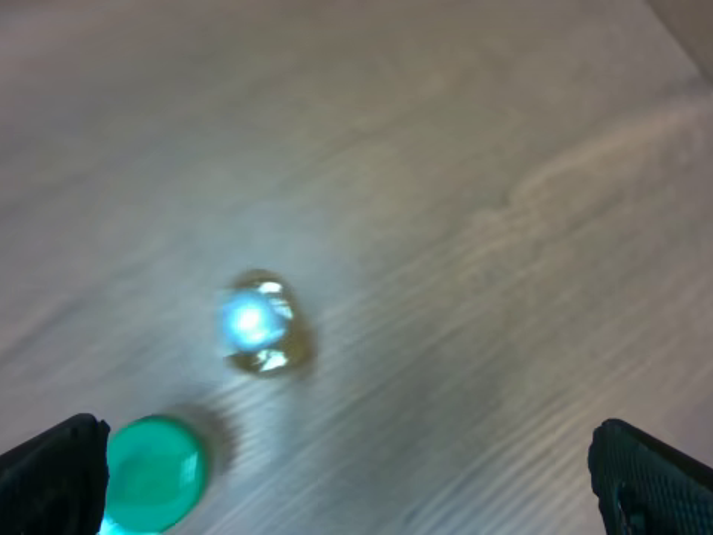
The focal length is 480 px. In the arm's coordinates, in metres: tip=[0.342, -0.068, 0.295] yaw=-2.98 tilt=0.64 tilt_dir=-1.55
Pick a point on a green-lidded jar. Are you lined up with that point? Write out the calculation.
Green-lidded jar: at (159, 455)
Spot straight below the gripper: (324, 383)
Error right in the image ≈ -0.101 m
Error up in the image ≈ -0.040 m
Image right, in the arm's axes = (cos(yaw), sin(yaw)) = (cos(-2.98), sin(-2.98)) = (-0.987, -0.161)
Image up, in the arm's axes = (-sin(yaw), cos(yaw)) = (0.161, -0.987)
Move = error right × image right + error up × image up = -0.101 × (-0.987, -0.161) + (-0.040) × (0.161, -0.987) = (0.093, 0.056) m
Target = tip + move = (0.342, -0.068) + (0.093, 0.056) = (0.435, -0.012) m
Length of the move = √(0.093² + 0.056²) = 0.109 m
Lined up (within 0.02 m)? 0.109 ≥ 0.02, so no
